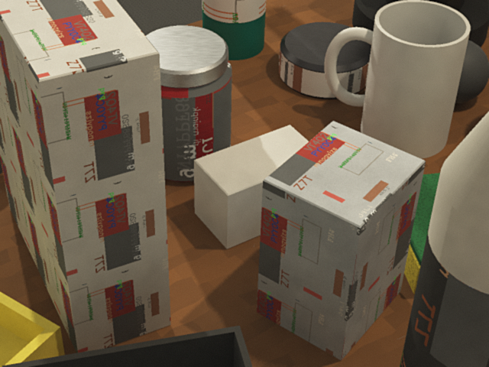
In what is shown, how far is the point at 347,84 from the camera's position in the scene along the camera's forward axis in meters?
0.789

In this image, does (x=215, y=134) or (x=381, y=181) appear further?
(x=215, y=134)

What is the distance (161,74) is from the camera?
64.2 cm

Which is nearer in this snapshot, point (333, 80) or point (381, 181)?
point (381, 181)

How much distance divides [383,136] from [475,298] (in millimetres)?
325

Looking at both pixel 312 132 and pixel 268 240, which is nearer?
pixel 268 240

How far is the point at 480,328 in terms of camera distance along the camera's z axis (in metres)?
0.428

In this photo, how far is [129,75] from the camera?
1.504ft

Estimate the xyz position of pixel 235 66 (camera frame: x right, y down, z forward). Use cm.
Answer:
(-0.8, -10.9, 83.9)

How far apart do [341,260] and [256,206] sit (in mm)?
129

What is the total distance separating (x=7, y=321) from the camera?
0.575 metres

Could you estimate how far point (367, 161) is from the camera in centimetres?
54.4

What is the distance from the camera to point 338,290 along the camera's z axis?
0.538 meters

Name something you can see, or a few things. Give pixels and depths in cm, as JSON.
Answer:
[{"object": "box", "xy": [87, 163], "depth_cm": 47.9}]

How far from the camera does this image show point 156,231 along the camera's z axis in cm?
53.4

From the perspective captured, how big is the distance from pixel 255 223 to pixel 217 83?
107 mm

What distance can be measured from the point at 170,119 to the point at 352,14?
13.15 inches

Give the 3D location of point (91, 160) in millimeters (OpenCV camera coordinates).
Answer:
(-82, -12, 479)
